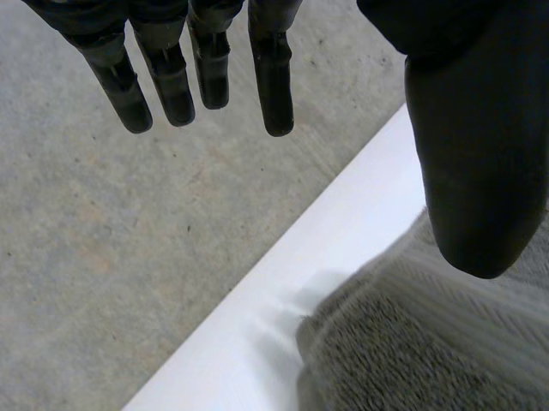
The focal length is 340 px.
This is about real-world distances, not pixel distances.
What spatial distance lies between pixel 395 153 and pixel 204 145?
24.9 cm

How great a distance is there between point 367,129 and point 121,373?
49.0 cm

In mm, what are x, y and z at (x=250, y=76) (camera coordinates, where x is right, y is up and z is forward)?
(-36, 189, 479)

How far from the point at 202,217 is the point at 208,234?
2.4 centimetres

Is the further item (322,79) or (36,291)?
(322,79)

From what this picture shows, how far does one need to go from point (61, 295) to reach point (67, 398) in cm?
11.9

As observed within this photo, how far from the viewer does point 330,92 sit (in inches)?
20.62

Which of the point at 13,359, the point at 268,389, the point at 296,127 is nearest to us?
the point at 268,389

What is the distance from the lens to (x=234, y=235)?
462 mm

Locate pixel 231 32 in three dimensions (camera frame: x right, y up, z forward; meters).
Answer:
(-0.062, 0.250, 0.473)

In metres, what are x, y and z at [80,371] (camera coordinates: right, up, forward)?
(-0.229, -0.192, 0.392)

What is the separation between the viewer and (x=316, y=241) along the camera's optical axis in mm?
391

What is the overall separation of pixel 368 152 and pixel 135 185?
0.33 metres

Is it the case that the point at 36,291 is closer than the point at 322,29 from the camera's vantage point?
Yes

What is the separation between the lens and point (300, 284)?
34.2 centimetres

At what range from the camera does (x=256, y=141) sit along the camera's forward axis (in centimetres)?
47.9

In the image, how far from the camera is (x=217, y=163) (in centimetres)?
45.8

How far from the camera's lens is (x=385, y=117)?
0.56 meters

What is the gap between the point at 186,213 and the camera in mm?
441

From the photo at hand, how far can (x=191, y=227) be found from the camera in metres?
0.44

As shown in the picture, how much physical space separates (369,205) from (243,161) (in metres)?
0.19

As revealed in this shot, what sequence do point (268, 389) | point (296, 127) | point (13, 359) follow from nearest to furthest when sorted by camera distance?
1. point (268, 389)
2. point (13, 359)
3. point (296, 127)

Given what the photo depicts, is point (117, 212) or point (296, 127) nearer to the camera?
point (117, 212)
